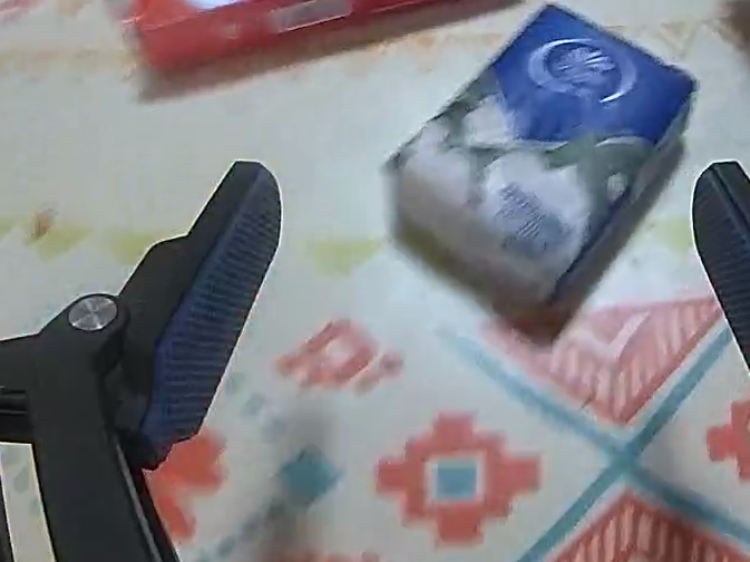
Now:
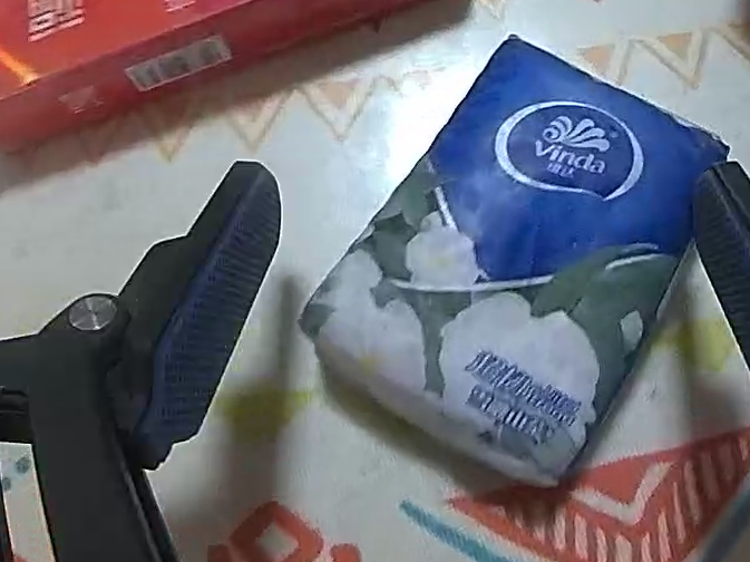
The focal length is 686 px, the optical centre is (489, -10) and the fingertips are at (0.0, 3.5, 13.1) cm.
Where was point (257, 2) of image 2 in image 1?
out of view
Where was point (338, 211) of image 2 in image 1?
[419, 111]
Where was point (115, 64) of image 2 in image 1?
[263, 7]
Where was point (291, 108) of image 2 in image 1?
[391, 52]
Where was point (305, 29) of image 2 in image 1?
out of view
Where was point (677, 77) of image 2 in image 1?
[671, 49]
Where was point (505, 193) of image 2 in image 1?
[533, 91]
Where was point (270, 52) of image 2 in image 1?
[377, 13]
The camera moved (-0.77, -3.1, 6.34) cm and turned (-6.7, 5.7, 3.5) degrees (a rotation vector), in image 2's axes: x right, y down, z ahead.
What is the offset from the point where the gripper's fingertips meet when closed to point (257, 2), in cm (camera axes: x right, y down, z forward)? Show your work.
Match in image 1: out of view, so can't triangulate
Estimated depth ≈ 14.9 cm
Right of the camera ≈ -5.2 cm
Down from the camera ≈ 0.3 cm
From the fingertips = (right, down, depth) - fingertips = (-5.2, 0.3, 14.9) - (0.0, 3.5, 13.1) = (-5.2, -3.2, 1.8) cm
Between the fingers? no
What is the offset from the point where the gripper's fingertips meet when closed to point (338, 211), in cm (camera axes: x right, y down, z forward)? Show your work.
Match in image 1: (419, 111)
Lens distortion: small
Without the rotation = (419, 111) rotated by (6.7, -5.7, -3.5) degrees = (356, 37)
Parallax in y = 37 - 211 = -174 px
Pixels from centre = 37 - (-10) = 47 px
Depth = (focal length × move down - pixels from centre × move ahead) / parallax = (686 × (-3.1) - 47 × 6.34) / (-174) = (-2126.6 - 297.98) / (-174) = -2424.58 / (-174) = 13.9 cm
Right of the camera ≈ -3.3 cm
Down from the camera ≈ 4.8 cm
From the fingertips = (right, down, depth) - fingertips = (-3.3, 4.8, 13.9) - (0.0, 3.5, 13.1) = (-3.3, 1.3, 0.8) cm
Between the fingers? maybe
